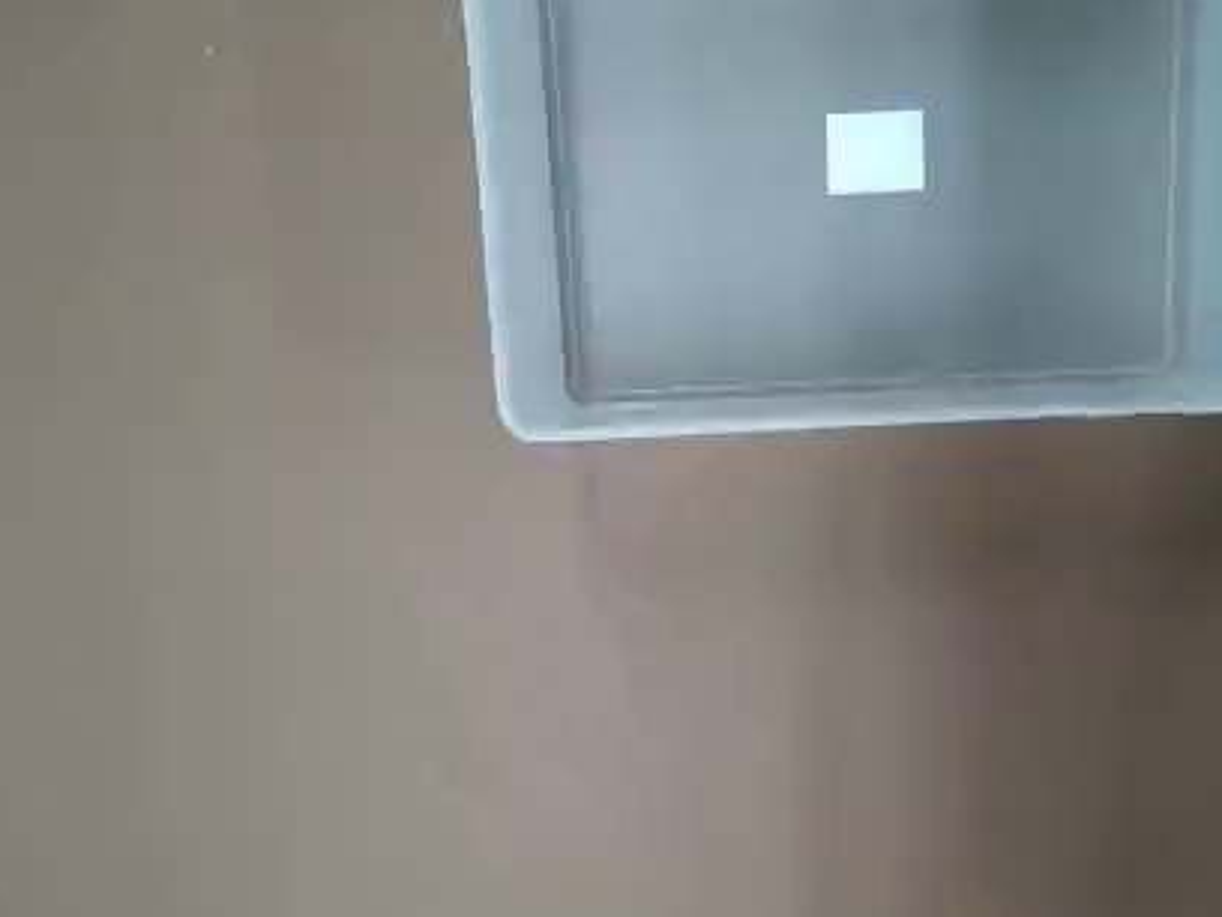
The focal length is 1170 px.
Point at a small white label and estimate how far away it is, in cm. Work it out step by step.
Position in the image: (876, 151)
Opposite edges: (828, 154), (923, 154)
Size in the image = 923 - 828 = 95 px
Actual size ~ 4.5 cm
Distance = focal length * actual size / size in the image = 1170 * 4.5 / 95 = 55.4 cm
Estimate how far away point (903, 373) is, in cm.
56.7
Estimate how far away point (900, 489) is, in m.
0.576
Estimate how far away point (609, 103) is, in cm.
54.2
